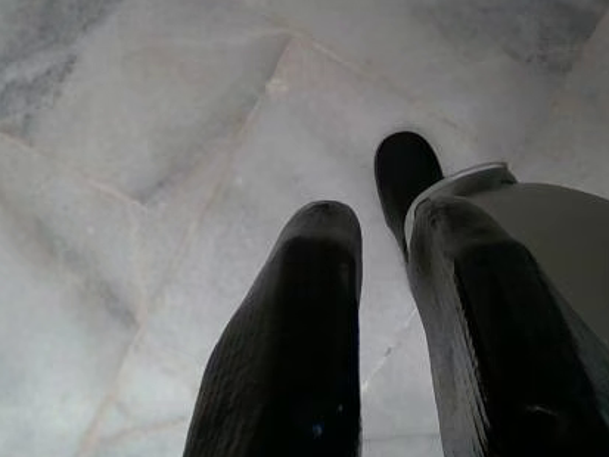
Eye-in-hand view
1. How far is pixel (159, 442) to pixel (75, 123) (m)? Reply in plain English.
0.380 m
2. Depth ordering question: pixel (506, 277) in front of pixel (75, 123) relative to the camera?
Yes.
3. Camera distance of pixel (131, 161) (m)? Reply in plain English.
0.685 m or so.
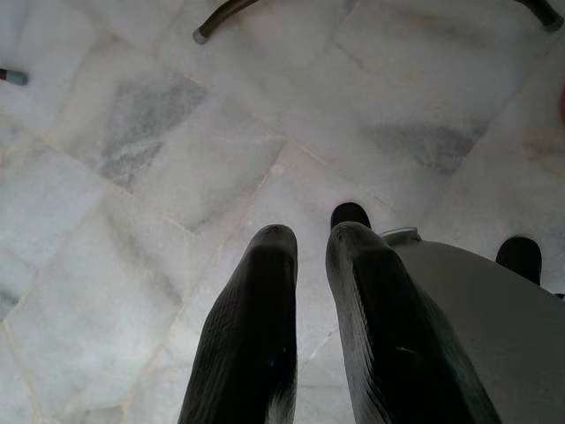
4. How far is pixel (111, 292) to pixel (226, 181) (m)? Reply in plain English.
0.321 m
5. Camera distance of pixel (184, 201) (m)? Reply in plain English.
0.694 m or so.
